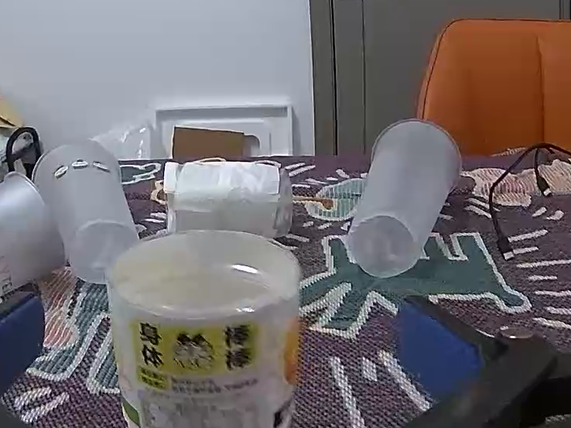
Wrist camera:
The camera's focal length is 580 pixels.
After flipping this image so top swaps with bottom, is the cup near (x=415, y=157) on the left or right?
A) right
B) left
A

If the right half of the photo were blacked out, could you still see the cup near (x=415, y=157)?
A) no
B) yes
A

